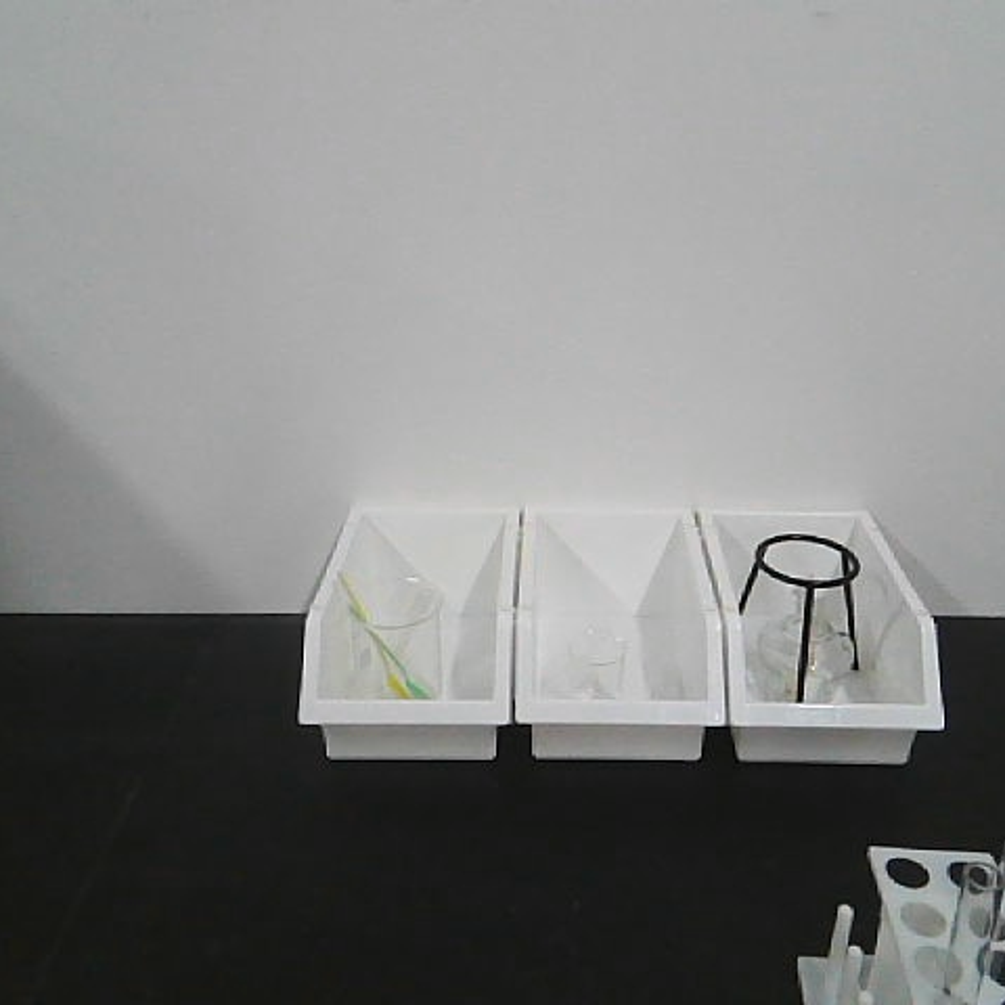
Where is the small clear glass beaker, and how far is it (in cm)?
(599, 631), 95.6 cm
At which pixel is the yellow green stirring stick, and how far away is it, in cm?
(398, 681), 87.2 cm
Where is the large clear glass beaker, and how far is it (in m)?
(392, 622), 0.957 m
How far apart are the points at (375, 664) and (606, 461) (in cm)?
26.8
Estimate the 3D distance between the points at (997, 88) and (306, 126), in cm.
53.6
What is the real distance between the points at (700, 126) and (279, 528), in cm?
50.5
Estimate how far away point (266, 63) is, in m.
0.789
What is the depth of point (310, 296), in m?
0.860
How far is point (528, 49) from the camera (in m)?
0.783
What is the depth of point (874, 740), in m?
0.781
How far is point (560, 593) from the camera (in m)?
0.963
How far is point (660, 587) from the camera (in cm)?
95.3
